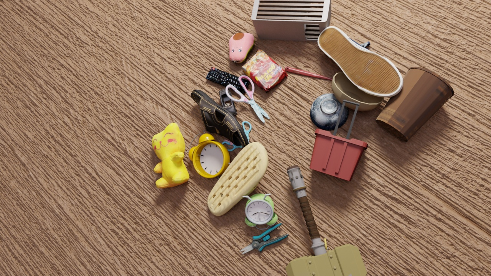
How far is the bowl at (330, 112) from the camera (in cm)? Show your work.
Edge pixels: (314, 100), (341, 125)
Actual size parallel to the image plane ≈ 11.0 cm
Size in pixels = sqrt((341 - 314)^2 + (125 - 100)^2) = 37 px
Focal length ≈ 350 px
Depth = focal length * actual size / size in pixels = 350 * 11.0 / 37 = 104.1 cm
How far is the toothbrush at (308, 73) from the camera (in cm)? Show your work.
Edge pixels: (284, 68), (331, 79)
Actual size parallel to the image plane ≈ 15.0 cm
Size in pixels = sqrt((331 - 284)^2 + (79 - 68)^2) = 48 px
Depth = focal length * actual size / size in pixels = 350 * 15.0 / 48 = 109.4 cm
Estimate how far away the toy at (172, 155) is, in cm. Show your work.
Edge pixels: (167, 125), (176, 186)
Actual size parallel to the image plane ≈ 19.3 cm
Size in pixels = sqrt((176 - 167)^2 + (186 - 125)^2) = 62 px
Depth = focal length * actual size / size in pixels = 350 * 19.3 / 62 = 109.0 cm
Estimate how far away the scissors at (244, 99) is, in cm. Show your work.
Edge pixels: (238, 77), (269, 119)
Actual size parallel to the image plane ≈ 16.4 cm
Size in pixels = sqrt((269 - 238)^2 + (119 - 77)^2) = 52 px
Depth = focal length * actual size / size in pixels = 350 * 16.4 / 52 = 110.4 cm
